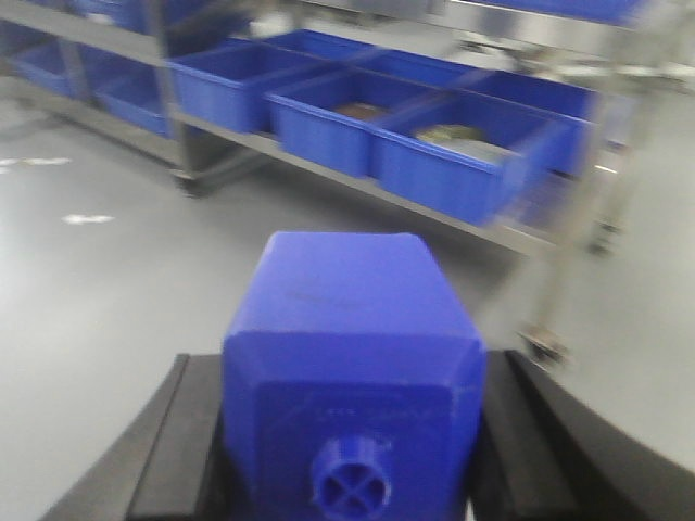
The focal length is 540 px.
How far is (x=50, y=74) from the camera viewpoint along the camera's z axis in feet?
8.158

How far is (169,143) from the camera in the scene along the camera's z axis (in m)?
2.232

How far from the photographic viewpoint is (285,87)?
1829 millimetres

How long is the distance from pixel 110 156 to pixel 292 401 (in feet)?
8.699

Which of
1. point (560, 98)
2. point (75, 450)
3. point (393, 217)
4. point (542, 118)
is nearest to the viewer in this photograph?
point (75, 450)

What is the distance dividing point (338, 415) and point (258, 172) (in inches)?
93.46

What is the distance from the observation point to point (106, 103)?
2.386 m

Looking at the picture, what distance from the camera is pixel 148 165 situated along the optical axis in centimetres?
241.7

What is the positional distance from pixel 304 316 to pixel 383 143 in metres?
1.365

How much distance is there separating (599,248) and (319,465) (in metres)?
2.133

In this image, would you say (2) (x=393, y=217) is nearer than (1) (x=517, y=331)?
No

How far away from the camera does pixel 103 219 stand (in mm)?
2045

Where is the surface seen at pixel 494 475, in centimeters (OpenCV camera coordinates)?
(2.4, 3.8, 8.8)

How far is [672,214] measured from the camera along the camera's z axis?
2.224 meters

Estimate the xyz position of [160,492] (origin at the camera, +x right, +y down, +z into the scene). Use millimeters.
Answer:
(-26, 36, 77)

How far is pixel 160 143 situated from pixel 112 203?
32.4 centimetres

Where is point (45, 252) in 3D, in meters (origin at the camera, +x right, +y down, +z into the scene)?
(-1.038, 0.036, 1.869)

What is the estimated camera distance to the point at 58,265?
5.953 ft

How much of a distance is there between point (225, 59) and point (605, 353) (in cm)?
165.0

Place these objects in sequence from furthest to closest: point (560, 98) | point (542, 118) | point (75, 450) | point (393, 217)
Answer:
1. point (393, 217)
2. point (560, 98)
3. point (542, 118)
4. point (75, 450)

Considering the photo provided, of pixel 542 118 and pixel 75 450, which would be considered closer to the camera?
pixel 75 450

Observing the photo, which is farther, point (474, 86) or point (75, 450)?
point (474, 86)

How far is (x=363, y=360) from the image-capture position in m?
0.086
